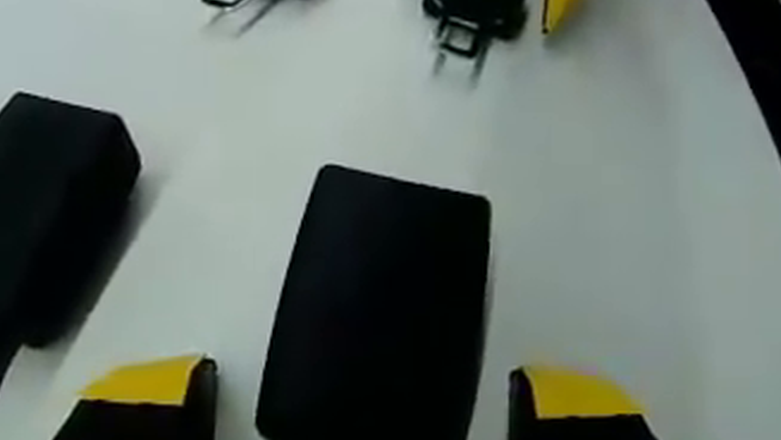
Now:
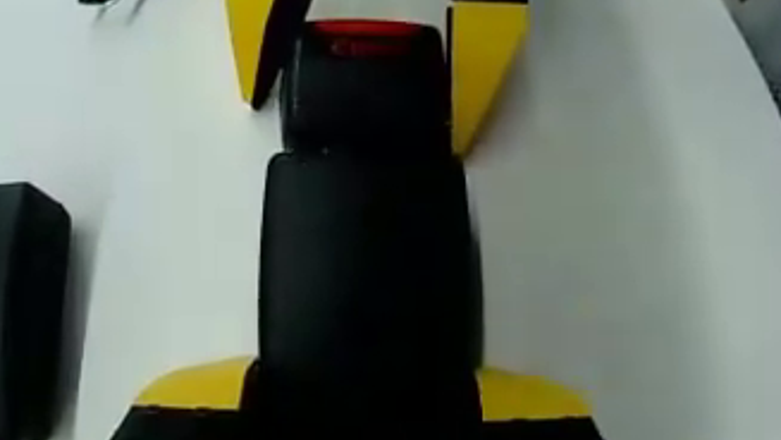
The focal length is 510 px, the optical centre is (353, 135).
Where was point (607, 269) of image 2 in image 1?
[618, 344]
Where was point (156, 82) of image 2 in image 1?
[251, 87]
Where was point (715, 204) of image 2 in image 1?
[730, 314]
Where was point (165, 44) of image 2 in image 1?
[268, 59]
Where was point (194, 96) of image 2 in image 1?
[282, 107]
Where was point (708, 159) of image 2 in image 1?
[731, 273]
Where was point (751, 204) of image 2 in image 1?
[765, 323]
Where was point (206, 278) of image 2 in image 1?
[249, 254]
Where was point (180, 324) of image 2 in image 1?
[212, 285]
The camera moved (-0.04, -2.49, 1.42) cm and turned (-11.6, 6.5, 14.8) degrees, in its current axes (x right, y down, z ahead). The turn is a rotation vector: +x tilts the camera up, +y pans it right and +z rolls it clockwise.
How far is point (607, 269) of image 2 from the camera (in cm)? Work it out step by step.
Same point in image 1: (618, 344)
Lens distortion: too large to triangulate
Depth by eye ≈ 13.6 cm
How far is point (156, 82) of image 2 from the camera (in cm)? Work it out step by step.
Same point in image 1: (251, 87)
Lens distortion: too large to triangulate
Depth by eye ≈ 17.0 cm
